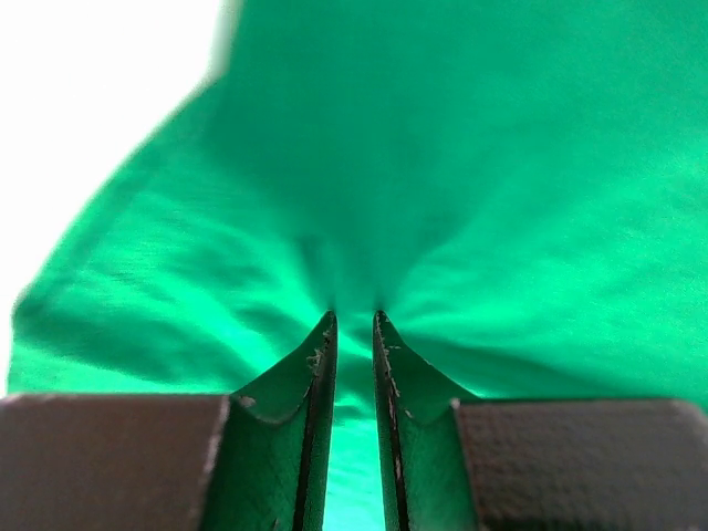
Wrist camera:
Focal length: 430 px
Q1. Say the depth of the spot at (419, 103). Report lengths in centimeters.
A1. around 11 cm

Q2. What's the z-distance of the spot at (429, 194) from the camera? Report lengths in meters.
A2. around 0.13 m

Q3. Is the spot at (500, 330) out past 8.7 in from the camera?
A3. nope

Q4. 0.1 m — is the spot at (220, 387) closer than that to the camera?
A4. nope

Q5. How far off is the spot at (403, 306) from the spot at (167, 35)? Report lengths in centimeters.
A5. around 11 cm

